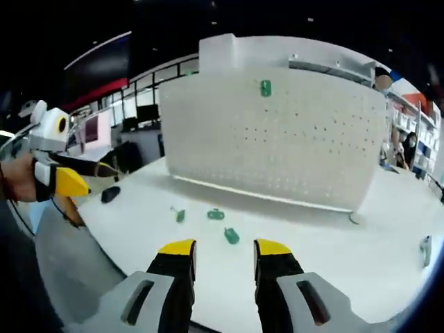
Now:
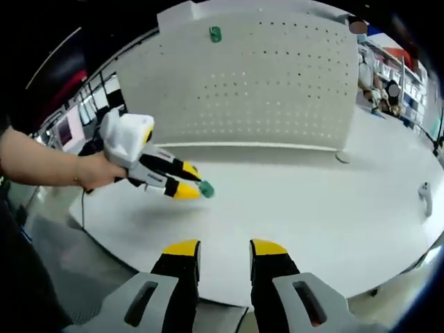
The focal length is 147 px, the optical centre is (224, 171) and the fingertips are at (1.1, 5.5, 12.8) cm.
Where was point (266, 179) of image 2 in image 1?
[280, 233]
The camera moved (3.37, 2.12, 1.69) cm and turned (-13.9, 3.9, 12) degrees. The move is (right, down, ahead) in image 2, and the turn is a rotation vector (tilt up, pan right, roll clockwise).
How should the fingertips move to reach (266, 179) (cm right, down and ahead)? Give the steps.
In image 1: (280, 233)
Lens distortion: too large to triangulate
Estimated depth ≈ 30.8 cm
Right of the camera = (x − centre x) × depth ÷ focal length = (266 − 224) × 30.8 ÷ 147 = 8.8 cm
Down from the camera = (y − centre y) × depth ÷ focal length = (179 − 171) × 30.8 ÷ 147 = 1.7 cm
From the fingertips = (right, down, depth) − fingertips = (8.8, 1.7, 30.8) − (1.1, 5.5, 12.8) = (7.7, -3.8, 18.0) cm
Between the fingers? no
